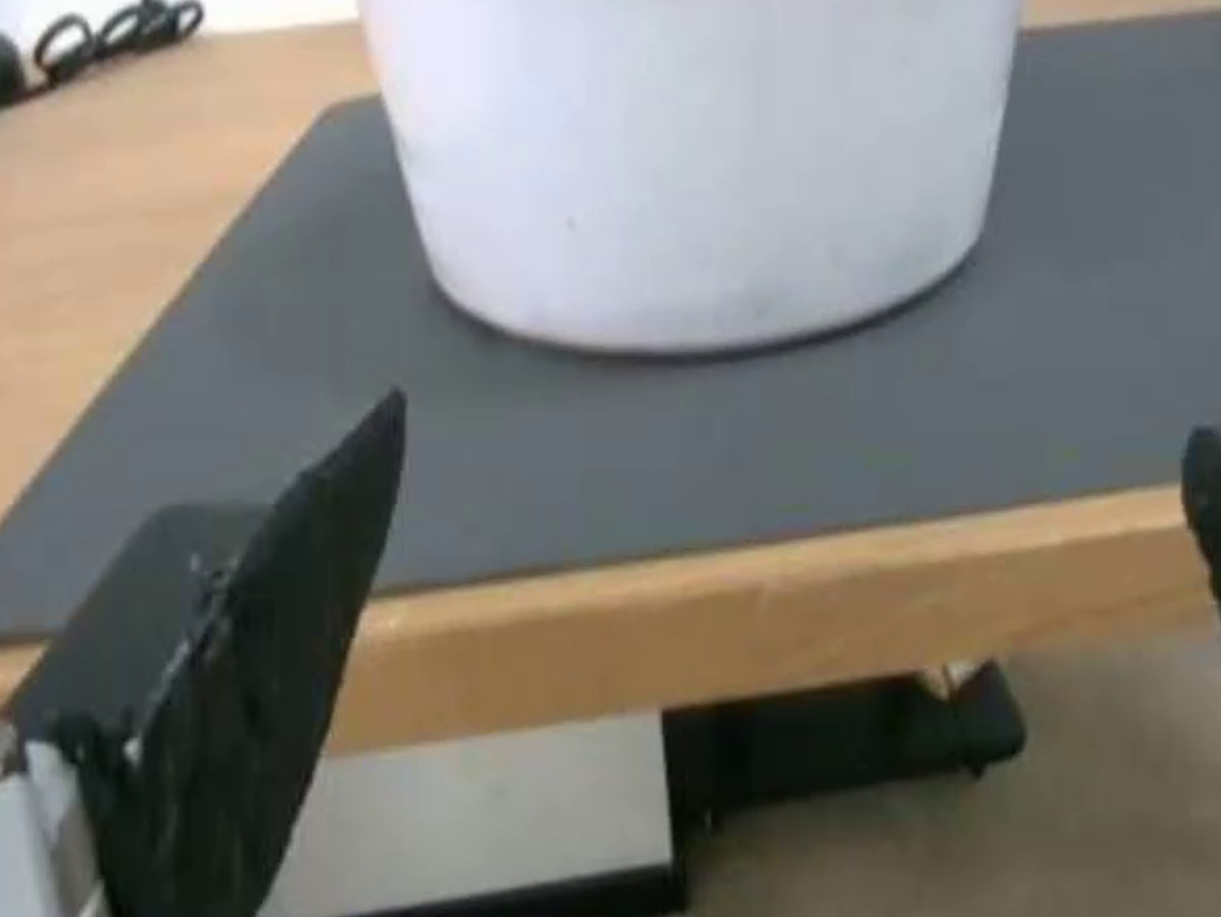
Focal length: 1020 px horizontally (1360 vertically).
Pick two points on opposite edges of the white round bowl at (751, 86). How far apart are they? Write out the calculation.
True size ≈ 17.9 cm
Edges: (388, 117), (1010, 65)
Size in pixels = sqrt((1010 - 388)^2 + (117 - 65)^2) = 624 px
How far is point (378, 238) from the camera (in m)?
0.390
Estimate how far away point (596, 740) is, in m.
1.096
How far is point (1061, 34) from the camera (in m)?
0.571
